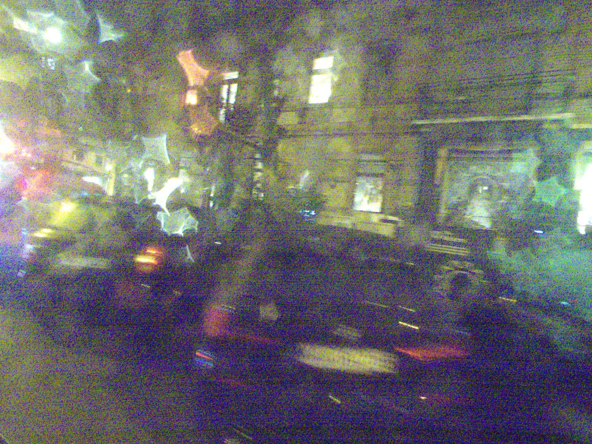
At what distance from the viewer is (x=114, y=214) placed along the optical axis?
13.5 ft

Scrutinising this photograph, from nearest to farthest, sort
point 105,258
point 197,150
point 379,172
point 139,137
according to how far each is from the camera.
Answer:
1. point 105,258
2. point 379,172
3. point 139,137
4. point 197,150

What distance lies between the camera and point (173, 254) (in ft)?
13.9

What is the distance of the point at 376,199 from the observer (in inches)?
665

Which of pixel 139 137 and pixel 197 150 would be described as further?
pixel 197 150

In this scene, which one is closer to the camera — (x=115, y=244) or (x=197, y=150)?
(x=115, y=244)

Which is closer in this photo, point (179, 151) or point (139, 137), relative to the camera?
point (139, 137)

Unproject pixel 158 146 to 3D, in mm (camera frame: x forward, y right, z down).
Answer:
(18605, -6767, -3600)

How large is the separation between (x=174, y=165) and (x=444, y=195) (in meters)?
12.6

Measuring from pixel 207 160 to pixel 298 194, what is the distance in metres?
9.27

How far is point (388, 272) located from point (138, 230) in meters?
3.12

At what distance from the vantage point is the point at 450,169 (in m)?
11.1

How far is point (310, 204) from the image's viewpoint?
862 cm

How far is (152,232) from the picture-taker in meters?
4.11

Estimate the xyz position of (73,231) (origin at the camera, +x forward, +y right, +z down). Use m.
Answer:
(4.01, -2.35, 0.10)

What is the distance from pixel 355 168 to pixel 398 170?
1586 millimetres

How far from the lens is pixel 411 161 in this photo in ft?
37.5

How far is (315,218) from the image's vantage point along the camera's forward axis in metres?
8.46

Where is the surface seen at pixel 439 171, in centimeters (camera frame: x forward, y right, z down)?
(1052, 419, -142)

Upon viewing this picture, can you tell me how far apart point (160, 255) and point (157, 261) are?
0.07 meters

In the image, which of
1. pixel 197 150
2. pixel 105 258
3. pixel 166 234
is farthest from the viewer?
pixel 197 150

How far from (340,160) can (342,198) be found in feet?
4.15

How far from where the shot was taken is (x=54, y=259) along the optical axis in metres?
3.95
